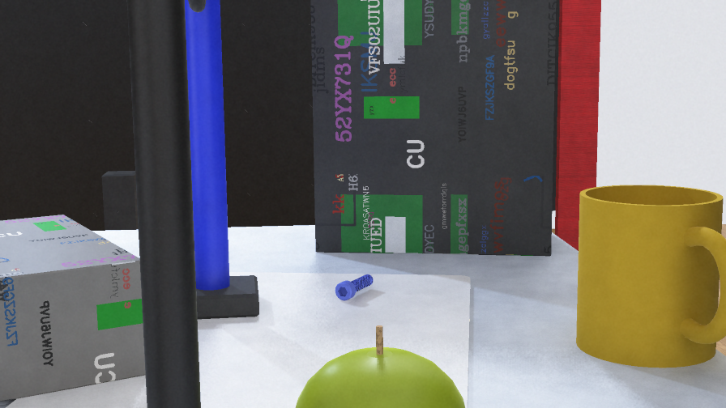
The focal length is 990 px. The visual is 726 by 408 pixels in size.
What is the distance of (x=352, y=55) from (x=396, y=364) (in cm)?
47.6

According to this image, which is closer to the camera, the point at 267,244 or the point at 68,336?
the point at 68,336

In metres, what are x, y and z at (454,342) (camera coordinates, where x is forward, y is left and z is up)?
(0.565, -0.052, -0.079)

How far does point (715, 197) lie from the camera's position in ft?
1.783

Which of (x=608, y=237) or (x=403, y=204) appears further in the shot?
(x=403, y=204)

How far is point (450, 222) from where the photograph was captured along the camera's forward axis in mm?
801

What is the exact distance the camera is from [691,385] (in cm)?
49.6

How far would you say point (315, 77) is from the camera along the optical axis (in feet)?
2.610

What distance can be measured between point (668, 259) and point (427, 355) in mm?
138

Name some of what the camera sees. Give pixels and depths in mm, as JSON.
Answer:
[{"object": "bolt", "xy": [352, 287], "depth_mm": 657}, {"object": "mug", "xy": [651, 275], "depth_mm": 516}]

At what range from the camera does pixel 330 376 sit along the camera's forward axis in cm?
34.6

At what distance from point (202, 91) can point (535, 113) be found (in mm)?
288

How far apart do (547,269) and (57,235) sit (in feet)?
1.195

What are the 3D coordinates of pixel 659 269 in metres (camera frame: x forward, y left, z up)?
(0.515, -0.154, -0.034)

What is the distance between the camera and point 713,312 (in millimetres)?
533

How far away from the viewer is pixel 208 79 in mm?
609

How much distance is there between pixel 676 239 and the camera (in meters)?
0.512
